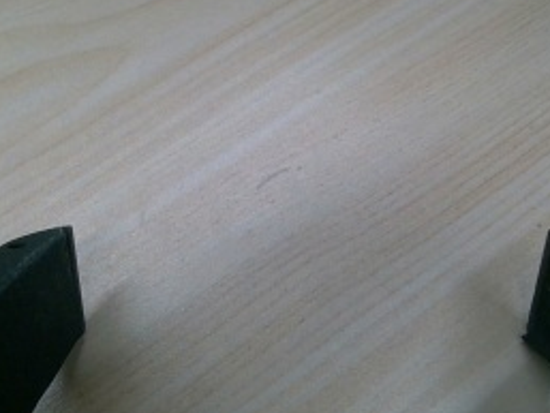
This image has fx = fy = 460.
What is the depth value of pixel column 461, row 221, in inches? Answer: 4.3 in
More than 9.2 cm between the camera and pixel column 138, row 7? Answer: yes
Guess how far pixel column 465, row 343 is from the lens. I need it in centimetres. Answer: 9.6 cm
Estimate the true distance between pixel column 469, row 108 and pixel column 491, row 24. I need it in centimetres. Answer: 3.3 cm
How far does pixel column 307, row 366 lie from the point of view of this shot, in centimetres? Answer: 9.3 cm
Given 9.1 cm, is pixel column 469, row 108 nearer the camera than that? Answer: no
